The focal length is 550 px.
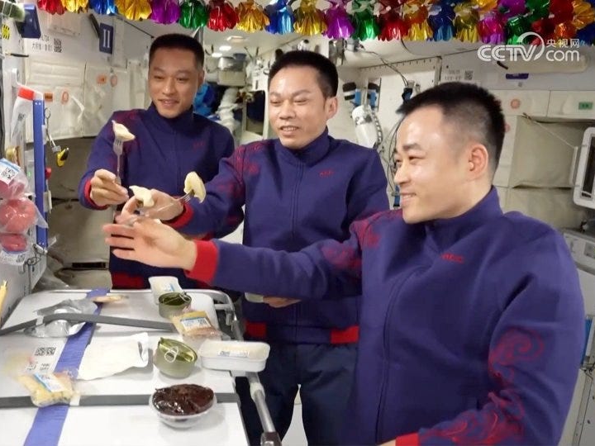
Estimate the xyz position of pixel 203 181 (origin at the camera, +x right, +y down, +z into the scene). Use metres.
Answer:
(-0.38, -0.17, 2.20)

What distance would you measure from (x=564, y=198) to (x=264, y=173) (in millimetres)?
2396

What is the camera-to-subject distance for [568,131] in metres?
3.32

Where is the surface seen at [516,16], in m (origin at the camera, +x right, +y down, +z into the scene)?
(1.02, -0.96, 2.51)

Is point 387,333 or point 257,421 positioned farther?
point 257,421

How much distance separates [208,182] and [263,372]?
2.25 feet

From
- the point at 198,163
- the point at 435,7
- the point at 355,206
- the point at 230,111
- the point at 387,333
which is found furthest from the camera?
the point at 230,111

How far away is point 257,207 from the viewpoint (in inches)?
71.7

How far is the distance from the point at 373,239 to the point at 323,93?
0.69 metres

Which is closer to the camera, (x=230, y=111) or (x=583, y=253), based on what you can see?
(x=583, y=253)

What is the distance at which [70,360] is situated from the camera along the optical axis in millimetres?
1423

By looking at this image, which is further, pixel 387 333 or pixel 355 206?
pixel 355 206

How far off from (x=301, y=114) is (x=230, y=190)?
0.36 m

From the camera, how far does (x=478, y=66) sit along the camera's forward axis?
10.8 ft

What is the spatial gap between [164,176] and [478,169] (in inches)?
52.1

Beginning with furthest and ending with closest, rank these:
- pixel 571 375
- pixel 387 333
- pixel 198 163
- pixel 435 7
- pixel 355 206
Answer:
1. pixel 435 7
2. pixel 198 163
3. pixel 355 206
4. pixel 387 333
5. pixel 571 375

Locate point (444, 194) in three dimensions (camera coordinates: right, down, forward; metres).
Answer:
(0.32, -0.06, 1.18)

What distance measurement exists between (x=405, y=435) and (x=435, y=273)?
0.33 metres

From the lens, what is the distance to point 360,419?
1269 millimetres

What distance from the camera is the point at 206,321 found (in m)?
1.67

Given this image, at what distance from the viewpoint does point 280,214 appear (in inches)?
70.3

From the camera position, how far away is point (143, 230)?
134 cm

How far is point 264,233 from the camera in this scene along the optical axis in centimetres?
181
